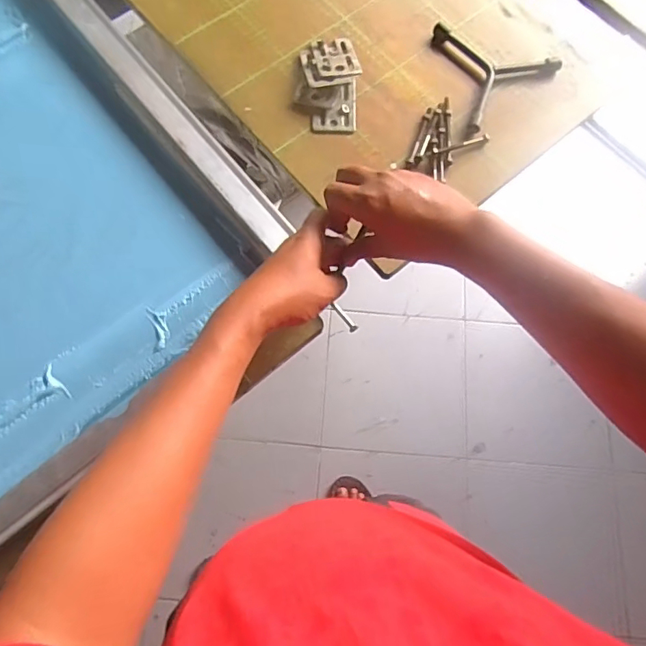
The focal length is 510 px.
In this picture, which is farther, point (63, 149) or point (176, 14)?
point (176, 14)

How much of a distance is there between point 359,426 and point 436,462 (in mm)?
232

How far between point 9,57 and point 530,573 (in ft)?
4.89

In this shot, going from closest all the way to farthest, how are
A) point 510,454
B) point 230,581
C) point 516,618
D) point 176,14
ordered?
point 516,618, point 230,581, point 176,14, point 510,454

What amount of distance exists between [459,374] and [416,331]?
6.88 inches

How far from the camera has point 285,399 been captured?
1.40m

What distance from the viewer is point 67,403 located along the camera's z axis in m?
0.49

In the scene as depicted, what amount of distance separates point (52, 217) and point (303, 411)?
3.169ft

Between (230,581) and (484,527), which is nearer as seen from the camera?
(230,581)

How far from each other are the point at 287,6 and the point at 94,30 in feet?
0.78

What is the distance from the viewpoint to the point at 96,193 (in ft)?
1.85

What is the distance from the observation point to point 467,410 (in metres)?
1.40

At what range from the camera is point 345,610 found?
265mm

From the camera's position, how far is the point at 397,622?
0.828 ft

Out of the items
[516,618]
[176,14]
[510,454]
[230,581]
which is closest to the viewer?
[516,618]

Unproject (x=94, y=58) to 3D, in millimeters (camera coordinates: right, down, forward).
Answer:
(-255, -295, 565)

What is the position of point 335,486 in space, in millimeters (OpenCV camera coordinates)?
(33, 428, 1328)

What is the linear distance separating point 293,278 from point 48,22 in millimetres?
466

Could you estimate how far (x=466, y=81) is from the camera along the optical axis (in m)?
0.62

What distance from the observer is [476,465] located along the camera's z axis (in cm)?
136.3

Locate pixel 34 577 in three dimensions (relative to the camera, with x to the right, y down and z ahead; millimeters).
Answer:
(-145, 128, 255)

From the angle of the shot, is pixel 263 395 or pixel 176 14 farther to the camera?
pixel 263 395

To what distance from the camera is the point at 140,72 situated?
1.824 feet
